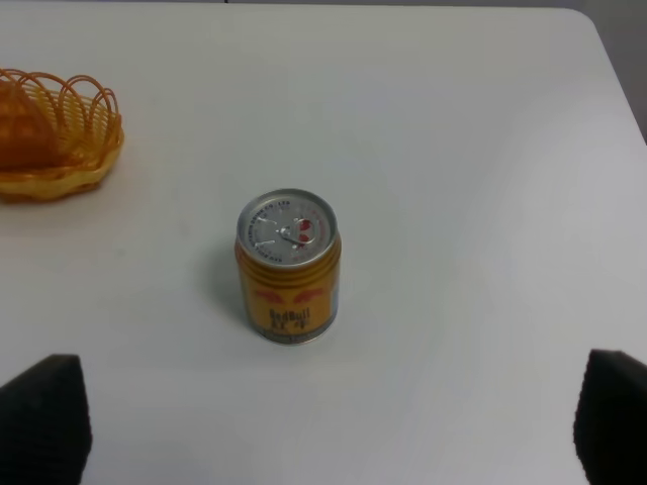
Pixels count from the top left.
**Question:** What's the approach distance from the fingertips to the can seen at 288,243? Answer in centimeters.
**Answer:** In the pointing direction, the distance still to close between the jaws and the can seen at 288,243 is 23.0 cm.

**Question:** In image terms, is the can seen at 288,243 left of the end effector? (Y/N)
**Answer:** Y

